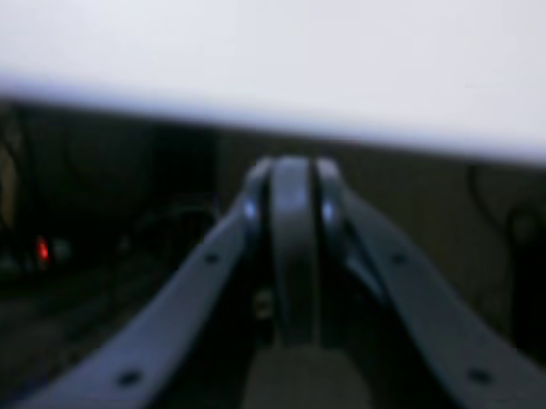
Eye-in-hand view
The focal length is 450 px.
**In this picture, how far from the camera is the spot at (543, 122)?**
approx. 149 mm

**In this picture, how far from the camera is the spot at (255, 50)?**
approx. 145 mm

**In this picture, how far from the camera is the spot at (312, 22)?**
approx. 145 mm

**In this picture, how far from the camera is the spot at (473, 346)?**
approx. 60 mm

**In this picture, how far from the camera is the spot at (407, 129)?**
approx. 148 mm

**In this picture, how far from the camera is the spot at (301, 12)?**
approx. 145 mm

